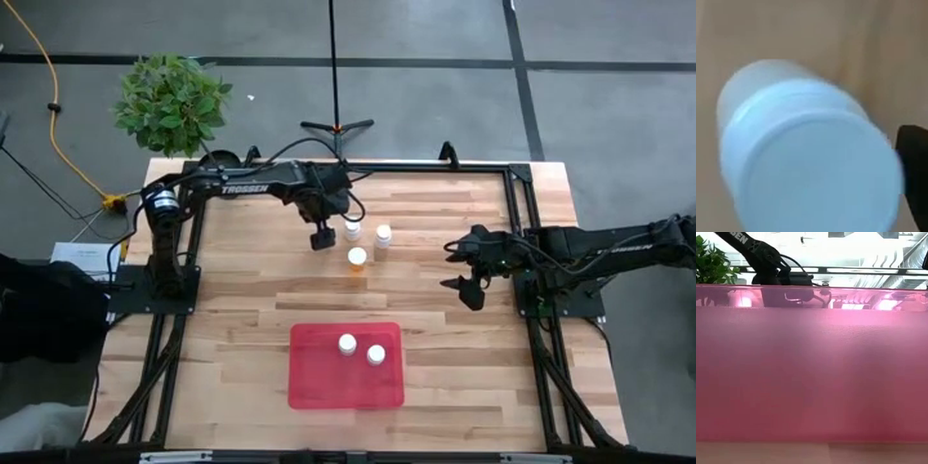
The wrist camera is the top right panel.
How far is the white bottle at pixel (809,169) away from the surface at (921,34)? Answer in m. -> 0.090 m
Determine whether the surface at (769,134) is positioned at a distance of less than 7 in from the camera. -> yes
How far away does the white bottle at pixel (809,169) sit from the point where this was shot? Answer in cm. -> 9.8 cm
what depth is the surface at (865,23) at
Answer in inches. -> 6.5 in
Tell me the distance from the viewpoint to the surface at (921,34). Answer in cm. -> 17.0 cm
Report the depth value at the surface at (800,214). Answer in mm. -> 99 mm
